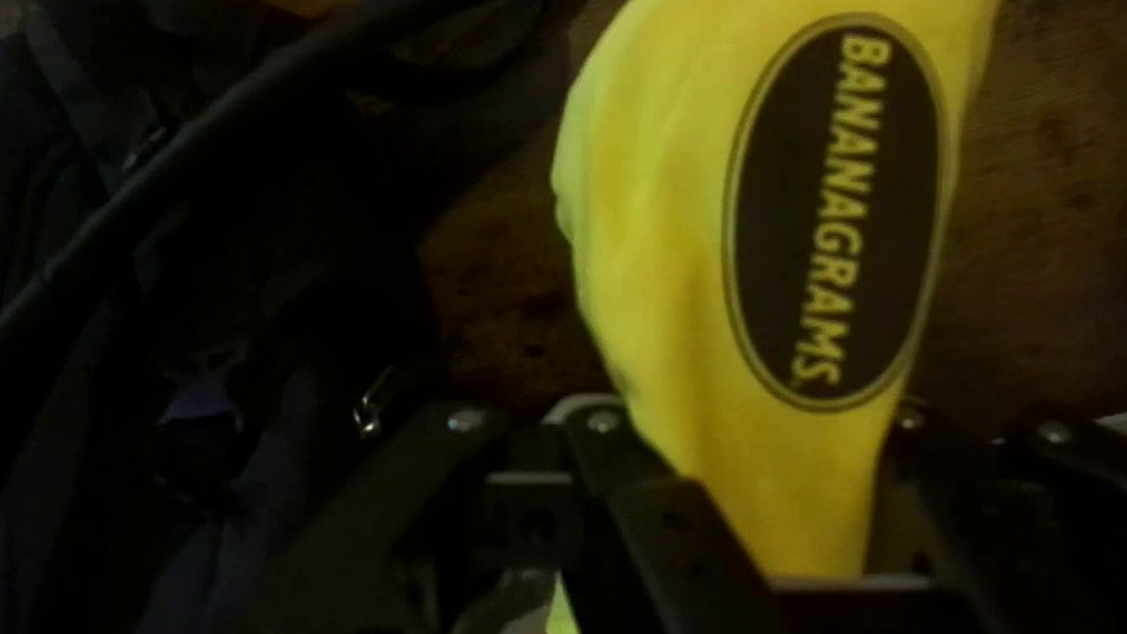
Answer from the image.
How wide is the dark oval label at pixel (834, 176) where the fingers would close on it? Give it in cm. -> I'd say 2.7 centimetres.
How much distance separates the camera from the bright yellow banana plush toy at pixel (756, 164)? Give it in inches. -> It's 4.5 inches away.
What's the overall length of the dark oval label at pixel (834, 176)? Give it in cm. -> That's around 4.9 centimetres.
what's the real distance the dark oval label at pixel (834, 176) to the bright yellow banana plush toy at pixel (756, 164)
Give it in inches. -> I get 0.4 inches.
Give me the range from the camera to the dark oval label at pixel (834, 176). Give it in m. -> Its depth is about 0.114 metres.
